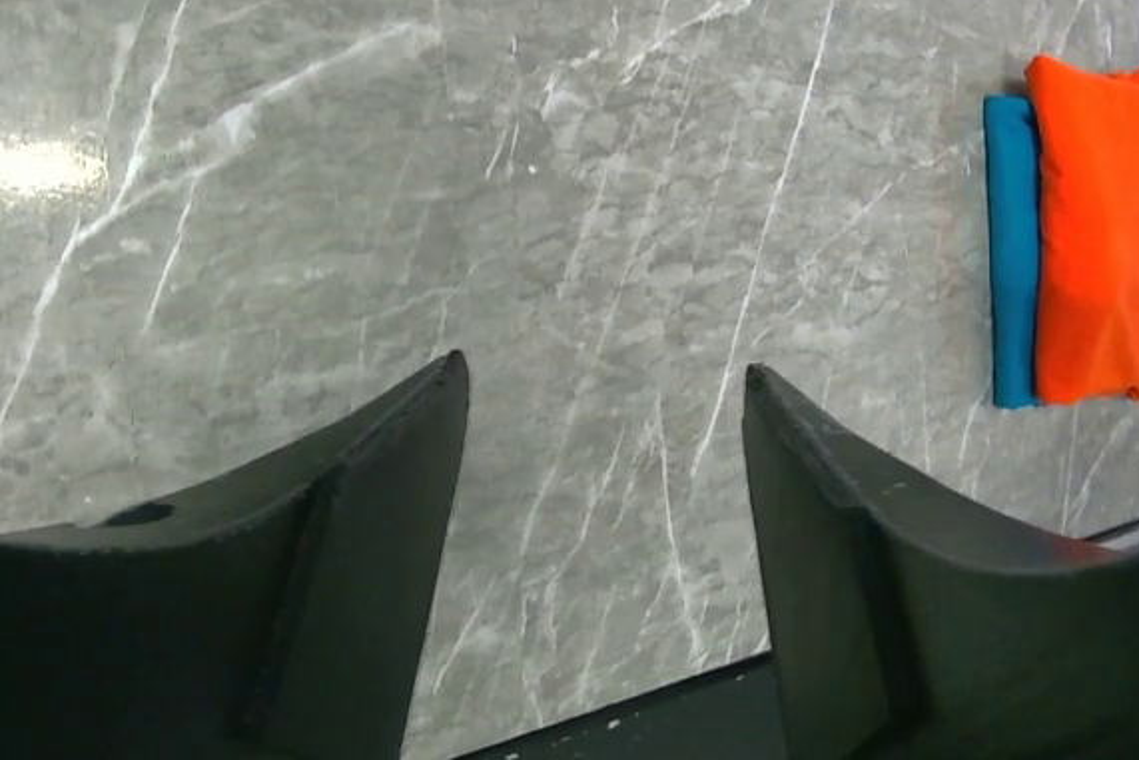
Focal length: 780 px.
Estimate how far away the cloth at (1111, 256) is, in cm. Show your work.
Actual size ≈ 22.5 cm
Edge pixels: (1106, 76), (1116, 393)
Size in pixels = √((1116 − 1106)² + (393 − 76)²) = 317 px
Depth = focal length × actual size ÷ size in pixels = 780 × 22.5 ÷ 317 = 55.4 cm
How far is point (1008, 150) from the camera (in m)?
0.531
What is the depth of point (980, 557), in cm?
6.4
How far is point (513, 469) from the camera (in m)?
0.347
